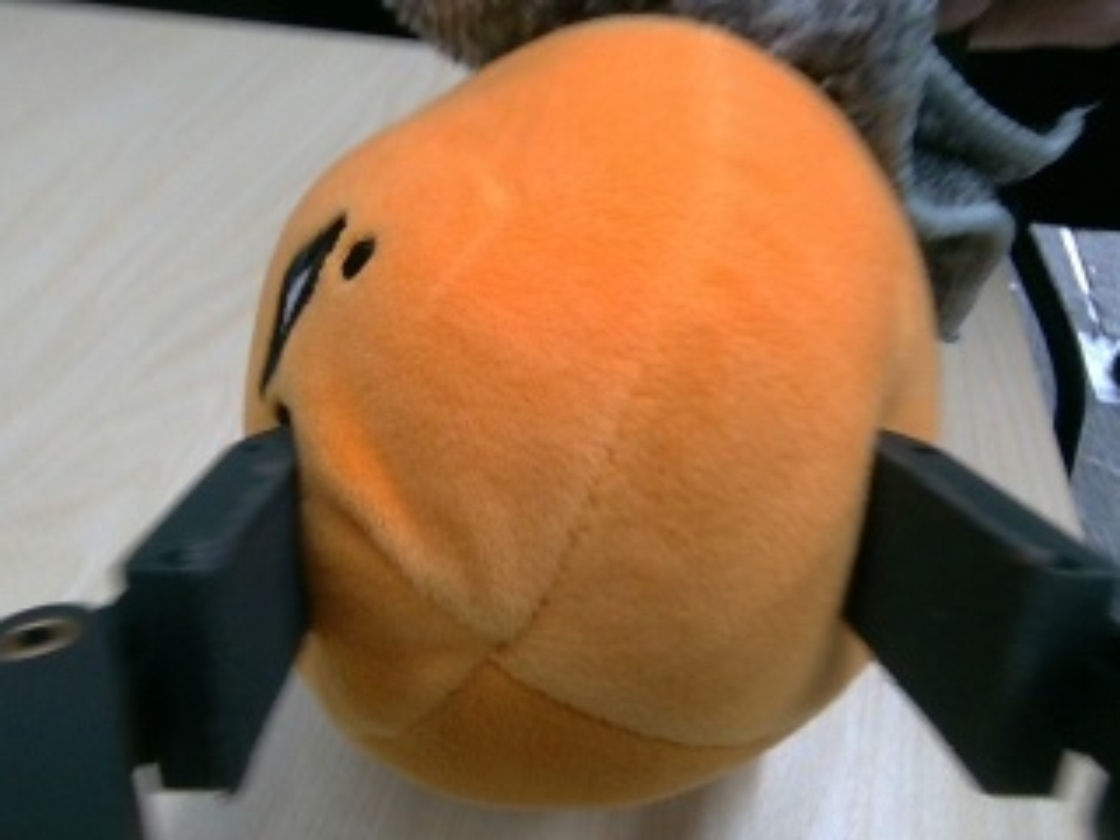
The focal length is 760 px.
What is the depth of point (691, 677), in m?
0.076
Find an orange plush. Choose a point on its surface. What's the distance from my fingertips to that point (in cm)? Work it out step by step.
Where the fingertips would meet: pixel (572, 470), depth: about 11.4 cm
Orange plush: pixel (593, 358), depth: about 7.1 cm
Ahead = object depth - fingertip depth = 7.1 - 11.4 = -4.3 cm
Right of the fingertips: about -0.2 cm
Down from the fingertips: about -1.3 cm
Straight-line distance = sqrt(ahead^2 + right^2 + down^2) = sqrt((-4.3)^2 + (-0.2)^2 + (-1.3)^2) = 4.5 cm
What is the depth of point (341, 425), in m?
0.081
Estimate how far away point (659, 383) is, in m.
0.070
